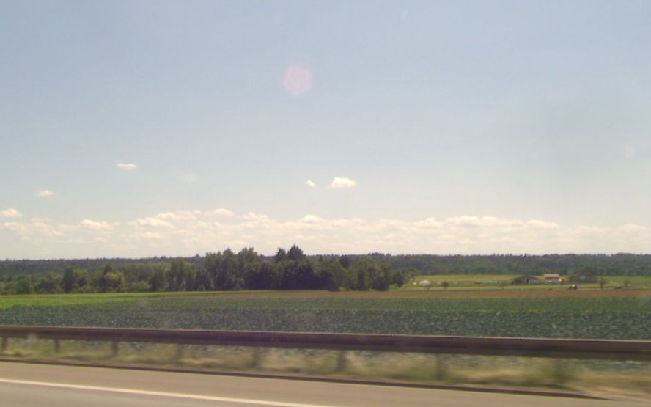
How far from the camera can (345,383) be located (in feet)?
41.9

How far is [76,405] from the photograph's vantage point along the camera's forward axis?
1006cm

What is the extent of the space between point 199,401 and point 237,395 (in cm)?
86

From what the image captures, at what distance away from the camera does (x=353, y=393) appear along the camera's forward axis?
11.9m

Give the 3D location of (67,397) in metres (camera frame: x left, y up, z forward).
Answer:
(4.19, -3.00, 11.11)

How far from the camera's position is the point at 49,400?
10.6 metres

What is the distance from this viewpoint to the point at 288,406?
33.6ft

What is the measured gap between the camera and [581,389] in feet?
38.6

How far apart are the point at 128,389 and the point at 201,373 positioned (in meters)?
2.35

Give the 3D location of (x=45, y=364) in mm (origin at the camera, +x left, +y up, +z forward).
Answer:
(6634, -3638, 16238)

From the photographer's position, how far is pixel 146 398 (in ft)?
35.6

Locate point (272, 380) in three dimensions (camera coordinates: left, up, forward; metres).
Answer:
(1.02, -3.23, 13.45)

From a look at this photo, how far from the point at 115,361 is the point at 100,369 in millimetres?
374

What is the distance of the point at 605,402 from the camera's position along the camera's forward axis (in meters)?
10.9

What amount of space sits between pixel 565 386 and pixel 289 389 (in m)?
4.53

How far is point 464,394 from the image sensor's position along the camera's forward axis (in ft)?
38.7

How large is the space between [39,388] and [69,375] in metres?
2.25

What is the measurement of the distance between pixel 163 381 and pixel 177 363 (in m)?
1.89
